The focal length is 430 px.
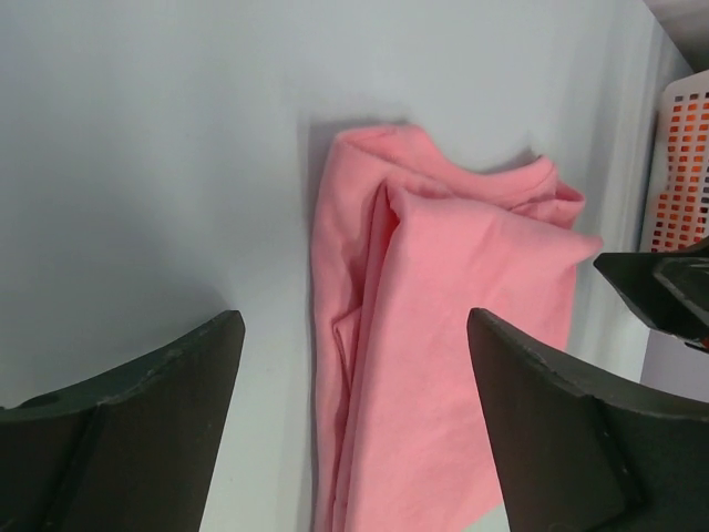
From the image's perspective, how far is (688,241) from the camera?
1.522 feet

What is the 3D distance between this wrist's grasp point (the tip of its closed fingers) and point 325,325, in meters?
0.03

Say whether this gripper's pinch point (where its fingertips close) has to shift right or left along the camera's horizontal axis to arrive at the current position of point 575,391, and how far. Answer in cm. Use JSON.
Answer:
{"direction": "right", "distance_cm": 4.2}

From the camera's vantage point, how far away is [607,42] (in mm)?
348

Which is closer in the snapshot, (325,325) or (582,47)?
(325,325)

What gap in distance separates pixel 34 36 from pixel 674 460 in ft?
0.48

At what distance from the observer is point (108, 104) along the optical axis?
11.2cm

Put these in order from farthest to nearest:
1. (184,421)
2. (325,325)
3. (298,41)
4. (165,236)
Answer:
(325,325), (298,41), (165,236), (184,421)

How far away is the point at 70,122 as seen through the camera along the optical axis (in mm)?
107

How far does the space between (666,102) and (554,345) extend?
1.139 ft

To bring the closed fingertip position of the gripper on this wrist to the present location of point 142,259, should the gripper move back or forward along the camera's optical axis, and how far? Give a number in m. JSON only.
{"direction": "back", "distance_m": 0.025}

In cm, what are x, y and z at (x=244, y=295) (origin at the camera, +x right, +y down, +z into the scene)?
(-3.9, 1.1, 15.0)

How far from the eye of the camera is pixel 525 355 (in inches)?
3.90

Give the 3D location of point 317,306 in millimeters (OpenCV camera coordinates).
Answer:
(-16, 17, 172)

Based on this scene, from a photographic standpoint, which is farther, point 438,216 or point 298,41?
point 438,216

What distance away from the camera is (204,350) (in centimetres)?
11.1

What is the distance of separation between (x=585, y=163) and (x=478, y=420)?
0.24 m

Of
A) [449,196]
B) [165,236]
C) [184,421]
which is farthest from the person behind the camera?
[449,196]

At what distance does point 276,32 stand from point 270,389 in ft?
0.42

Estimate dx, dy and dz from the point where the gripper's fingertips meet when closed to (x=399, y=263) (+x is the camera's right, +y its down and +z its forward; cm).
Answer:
(1.8, -1.8, 2.1)

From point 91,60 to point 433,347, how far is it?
173mm

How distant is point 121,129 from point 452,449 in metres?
0.22

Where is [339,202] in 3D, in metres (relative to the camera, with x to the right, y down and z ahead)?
(-0.007, -0.023, 0.162)

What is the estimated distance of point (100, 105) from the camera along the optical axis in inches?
4.37

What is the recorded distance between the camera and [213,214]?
0.14m

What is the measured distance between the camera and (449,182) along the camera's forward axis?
21.4 cm

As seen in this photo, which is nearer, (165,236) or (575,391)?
(575,391)
